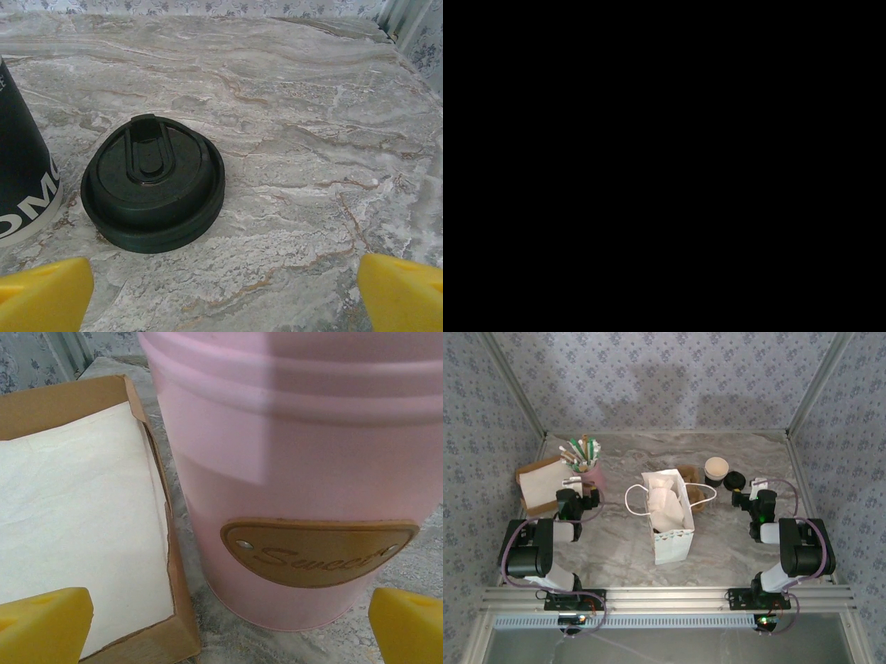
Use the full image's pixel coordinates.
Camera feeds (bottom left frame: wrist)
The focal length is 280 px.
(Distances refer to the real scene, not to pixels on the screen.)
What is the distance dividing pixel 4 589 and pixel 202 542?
12.1cm

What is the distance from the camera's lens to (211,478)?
0.08m

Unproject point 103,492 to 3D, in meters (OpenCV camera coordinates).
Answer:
(-0.079, -0.004, 0.189)

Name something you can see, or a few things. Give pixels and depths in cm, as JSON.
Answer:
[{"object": "pink cup", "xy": [300, 471], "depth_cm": 5.8}]

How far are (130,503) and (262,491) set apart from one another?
5.18 inches

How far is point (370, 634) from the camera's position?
0.14m

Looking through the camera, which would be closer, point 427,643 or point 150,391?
point 427,643

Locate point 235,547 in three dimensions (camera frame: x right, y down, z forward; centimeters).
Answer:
(0.5, 1.6, 9.2)

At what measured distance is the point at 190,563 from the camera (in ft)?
0.58

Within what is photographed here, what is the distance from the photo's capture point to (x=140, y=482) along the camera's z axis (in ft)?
0.63

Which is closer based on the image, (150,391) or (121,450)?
(121,450)

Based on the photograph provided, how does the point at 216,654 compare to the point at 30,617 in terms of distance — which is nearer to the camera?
the point at 30,617

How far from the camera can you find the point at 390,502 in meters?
0.07

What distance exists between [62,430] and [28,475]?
52mm

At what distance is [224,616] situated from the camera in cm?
15.7

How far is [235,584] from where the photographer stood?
0.12m

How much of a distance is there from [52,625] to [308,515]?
75 millimetres

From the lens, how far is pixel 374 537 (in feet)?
0.24
